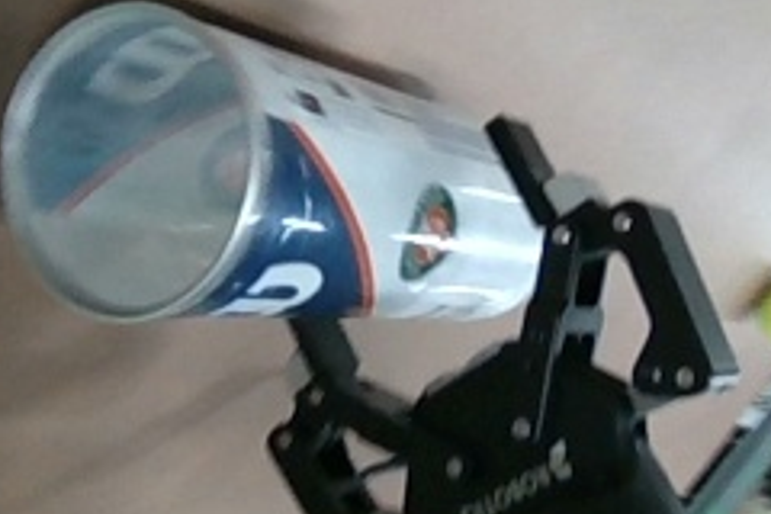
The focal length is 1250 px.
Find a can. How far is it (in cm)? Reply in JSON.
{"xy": [191, 165], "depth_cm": 29.1}
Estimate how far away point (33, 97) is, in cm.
30.4
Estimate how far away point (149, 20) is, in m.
0.299
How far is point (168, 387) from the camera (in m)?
0.455
